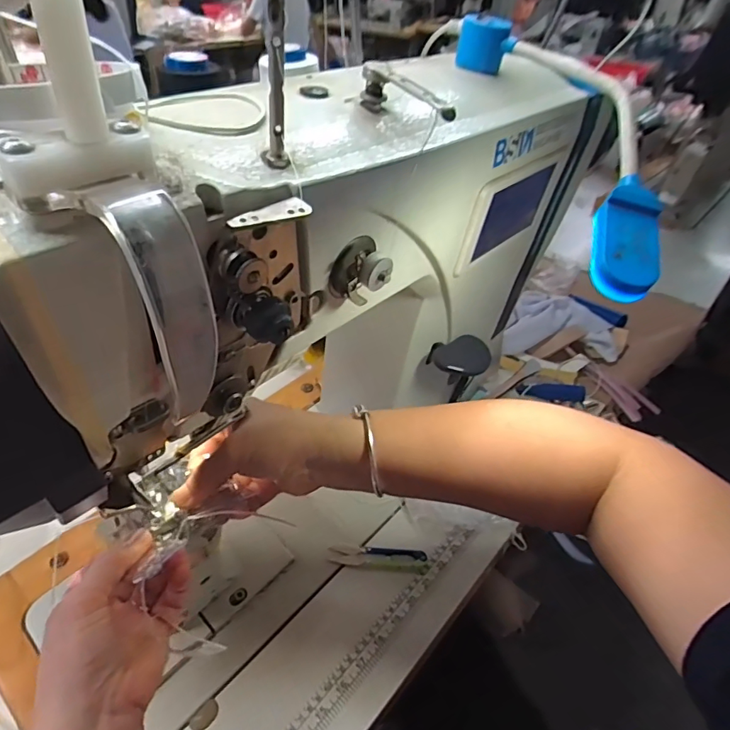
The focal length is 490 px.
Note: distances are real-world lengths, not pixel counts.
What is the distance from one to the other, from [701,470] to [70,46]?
36.7 cm

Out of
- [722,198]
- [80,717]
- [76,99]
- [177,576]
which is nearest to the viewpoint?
[76,99]

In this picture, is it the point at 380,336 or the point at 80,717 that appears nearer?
the point at 80,717

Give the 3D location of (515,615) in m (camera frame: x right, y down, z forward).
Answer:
(0.223, 0.372, 0.726)

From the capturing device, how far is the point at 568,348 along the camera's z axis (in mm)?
785

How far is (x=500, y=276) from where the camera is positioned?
0.514 metres

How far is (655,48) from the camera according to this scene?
2011 millimetres

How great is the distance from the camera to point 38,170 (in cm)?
15.8

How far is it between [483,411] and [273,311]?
0.168 metres

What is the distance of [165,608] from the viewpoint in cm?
32.4

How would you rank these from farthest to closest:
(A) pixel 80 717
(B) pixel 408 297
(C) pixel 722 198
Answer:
(C) pixel 722 198, (B) pixel 408 297, (A) pixel 80 717

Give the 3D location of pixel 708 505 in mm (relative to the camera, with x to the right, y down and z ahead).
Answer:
(202, 83, 287)

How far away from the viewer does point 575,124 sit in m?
0.415

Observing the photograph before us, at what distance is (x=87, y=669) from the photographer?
26.1 cm

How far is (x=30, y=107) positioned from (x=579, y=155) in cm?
45.1

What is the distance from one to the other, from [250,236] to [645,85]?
259.7 cm

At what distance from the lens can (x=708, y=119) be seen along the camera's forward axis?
1.217 m

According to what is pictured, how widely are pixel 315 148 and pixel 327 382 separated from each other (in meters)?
0.376

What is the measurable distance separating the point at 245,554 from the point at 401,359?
0.822 feet

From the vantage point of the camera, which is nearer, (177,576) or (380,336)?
(177,576)

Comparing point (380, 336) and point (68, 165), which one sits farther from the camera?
point (380, 336)

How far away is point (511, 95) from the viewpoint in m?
0.360

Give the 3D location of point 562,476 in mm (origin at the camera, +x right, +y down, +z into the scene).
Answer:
(121, 69, 301)
